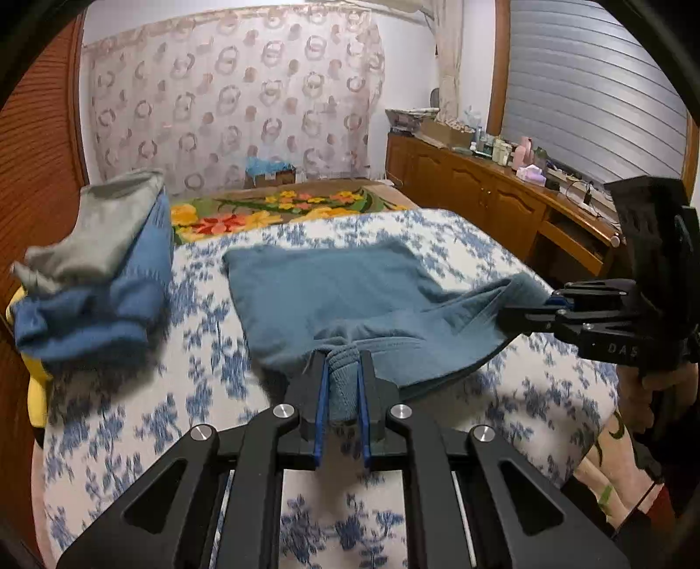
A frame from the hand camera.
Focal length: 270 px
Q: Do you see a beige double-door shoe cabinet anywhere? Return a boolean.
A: false
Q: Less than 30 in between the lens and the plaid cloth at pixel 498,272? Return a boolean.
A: I can't spot any plaid cloth.
Q: camera to the flowered blanket at pixel 279,210 distance pls
Answer in a sentence.
A: The flowered blanket at pixel 279,210 sits about 43.1 in away.
Q: Let me know the depth of the blue-flowered bed cover at pixel 503,394. Answer in a sentence.
A: I'd estimate 7.7 in.
Q: Where in the image do you see a wooden cabinet, and how far from the camera (in inches)?
A: 481,184, 51.4 in
